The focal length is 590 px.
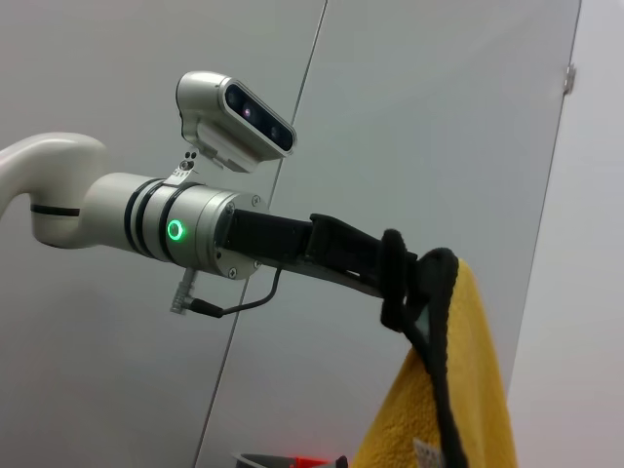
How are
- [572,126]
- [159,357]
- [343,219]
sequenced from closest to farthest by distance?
1. [159,357]
2. [343,219]
3. [572,126]

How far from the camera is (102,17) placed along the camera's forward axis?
67.0cm

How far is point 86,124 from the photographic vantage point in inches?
25.78

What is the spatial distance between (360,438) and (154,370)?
0.847ft

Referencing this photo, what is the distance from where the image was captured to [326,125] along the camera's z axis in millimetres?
758

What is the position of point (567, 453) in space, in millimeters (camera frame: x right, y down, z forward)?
(292, 256, 699)

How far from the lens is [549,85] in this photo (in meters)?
0.903

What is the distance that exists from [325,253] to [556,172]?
64.0cm

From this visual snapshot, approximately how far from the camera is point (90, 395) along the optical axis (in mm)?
629

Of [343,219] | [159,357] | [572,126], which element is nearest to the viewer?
[159,357]

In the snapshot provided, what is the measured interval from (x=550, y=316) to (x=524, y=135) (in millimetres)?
269

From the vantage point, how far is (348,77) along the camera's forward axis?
0.777 m

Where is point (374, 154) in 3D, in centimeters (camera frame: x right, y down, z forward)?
(7.4, -10.7, 78.0)

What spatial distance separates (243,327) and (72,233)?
0.286m

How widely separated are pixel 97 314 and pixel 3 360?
98 mm

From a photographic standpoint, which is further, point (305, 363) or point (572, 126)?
point (572, 126)

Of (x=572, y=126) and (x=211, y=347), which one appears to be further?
(x=572, y=126)

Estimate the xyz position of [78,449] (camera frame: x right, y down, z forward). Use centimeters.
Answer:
(-24.9, 22.3, 61.9)

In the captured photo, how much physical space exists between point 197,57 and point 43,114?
0.184m

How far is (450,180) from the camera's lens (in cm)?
82.0

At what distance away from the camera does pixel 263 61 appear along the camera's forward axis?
28.94 inches

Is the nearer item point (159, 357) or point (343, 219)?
point (159, 357)

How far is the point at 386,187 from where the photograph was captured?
30.74 inches
